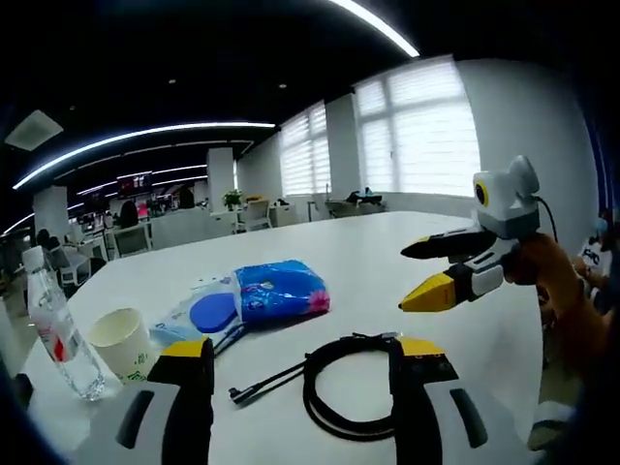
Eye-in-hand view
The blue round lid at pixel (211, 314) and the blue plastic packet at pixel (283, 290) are 11.9 cm apart.
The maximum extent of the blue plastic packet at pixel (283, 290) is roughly 12.4 cm.
